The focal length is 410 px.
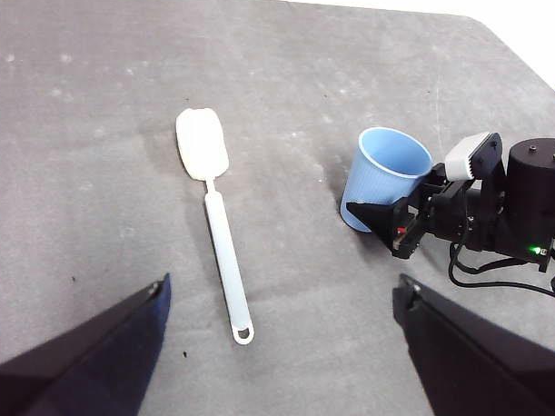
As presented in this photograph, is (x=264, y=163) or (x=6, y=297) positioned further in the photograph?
(x=264, y=163)

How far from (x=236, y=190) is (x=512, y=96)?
650 mm

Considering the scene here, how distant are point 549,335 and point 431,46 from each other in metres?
0.628

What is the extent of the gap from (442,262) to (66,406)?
19.55 inches

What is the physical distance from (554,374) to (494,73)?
3.146ft

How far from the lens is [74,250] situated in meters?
0.399

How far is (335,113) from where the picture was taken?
645 mm

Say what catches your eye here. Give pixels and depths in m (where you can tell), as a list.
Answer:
- brush (219, 242): 0.421 m
- cup (386, 164)

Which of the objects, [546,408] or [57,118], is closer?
[546,408]

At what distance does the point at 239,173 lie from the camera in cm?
51.6

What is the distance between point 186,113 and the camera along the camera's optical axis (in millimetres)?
480

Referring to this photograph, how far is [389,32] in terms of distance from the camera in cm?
85.8

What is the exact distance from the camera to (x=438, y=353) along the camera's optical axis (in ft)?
0.338

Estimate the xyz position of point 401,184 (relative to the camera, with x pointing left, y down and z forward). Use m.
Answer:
(-0.123, -0.023, 0.408)

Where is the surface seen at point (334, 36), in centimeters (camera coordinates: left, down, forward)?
(-11.0, -32.8, 78.9)

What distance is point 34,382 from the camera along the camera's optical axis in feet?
0.234

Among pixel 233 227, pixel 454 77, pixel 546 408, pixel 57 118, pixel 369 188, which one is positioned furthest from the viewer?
pixel 454 77

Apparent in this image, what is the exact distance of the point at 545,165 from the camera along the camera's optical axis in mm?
310
